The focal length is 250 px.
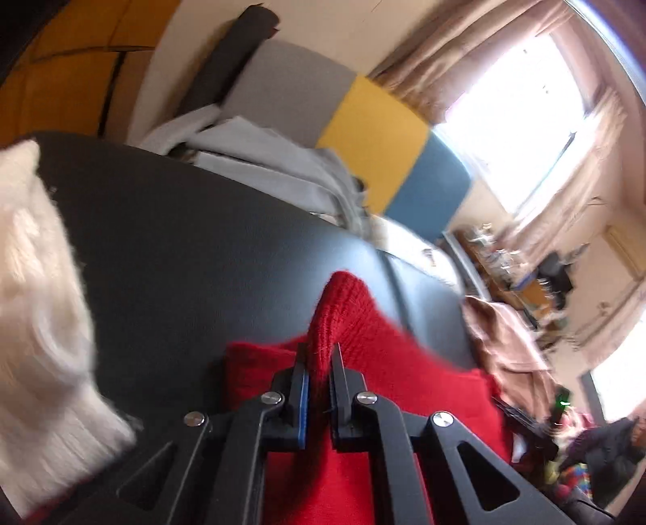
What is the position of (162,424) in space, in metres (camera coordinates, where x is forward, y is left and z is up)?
(0.128, 0.109, -0.102)

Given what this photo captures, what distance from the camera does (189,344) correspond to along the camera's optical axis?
18.1 centimetres

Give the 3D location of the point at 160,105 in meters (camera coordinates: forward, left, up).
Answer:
(0.777, 0.743, 0.827)

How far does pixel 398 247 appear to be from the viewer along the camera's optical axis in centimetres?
81.8

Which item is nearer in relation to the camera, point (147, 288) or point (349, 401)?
point (349, 401)

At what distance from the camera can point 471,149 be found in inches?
43.49

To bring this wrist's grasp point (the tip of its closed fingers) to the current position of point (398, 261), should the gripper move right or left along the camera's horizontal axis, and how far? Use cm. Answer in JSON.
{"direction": "right", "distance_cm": 16.9}

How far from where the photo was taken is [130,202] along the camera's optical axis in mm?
228

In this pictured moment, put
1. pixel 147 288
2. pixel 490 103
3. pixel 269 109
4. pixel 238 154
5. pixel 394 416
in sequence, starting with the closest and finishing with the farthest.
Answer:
pixel 394 416 < pixel 147 288 < pixel 238 154 < pixel 269 109 < pixel 490 103

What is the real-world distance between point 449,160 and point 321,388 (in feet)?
3.793

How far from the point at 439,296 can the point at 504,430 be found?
13.07 inches

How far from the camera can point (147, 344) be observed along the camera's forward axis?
0.521 ft

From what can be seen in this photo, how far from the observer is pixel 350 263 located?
393 millimetres

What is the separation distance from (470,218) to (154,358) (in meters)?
1.744

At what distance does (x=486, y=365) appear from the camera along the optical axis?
418mm

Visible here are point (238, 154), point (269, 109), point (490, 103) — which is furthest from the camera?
point (490, 103)

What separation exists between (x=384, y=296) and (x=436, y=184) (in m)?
0.845

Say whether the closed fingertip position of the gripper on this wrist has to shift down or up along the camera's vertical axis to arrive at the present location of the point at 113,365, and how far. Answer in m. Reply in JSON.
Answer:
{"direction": "down", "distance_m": 0.029}

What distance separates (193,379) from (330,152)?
0.800 metres

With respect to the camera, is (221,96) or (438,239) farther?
(438,239)

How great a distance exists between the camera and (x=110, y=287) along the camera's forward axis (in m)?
0.164

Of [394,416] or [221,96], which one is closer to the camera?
[394,416]

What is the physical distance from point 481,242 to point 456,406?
1.427 meters

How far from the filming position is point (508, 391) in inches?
16.41

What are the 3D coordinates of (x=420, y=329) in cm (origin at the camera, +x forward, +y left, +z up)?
(38.3, -17.1, -8.2)

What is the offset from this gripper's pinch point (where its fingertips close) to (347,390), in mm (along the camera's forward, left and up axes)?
(-45, -11, -6)

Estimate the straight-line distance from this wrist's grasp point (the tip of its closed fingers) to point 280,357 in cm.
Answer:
6.0
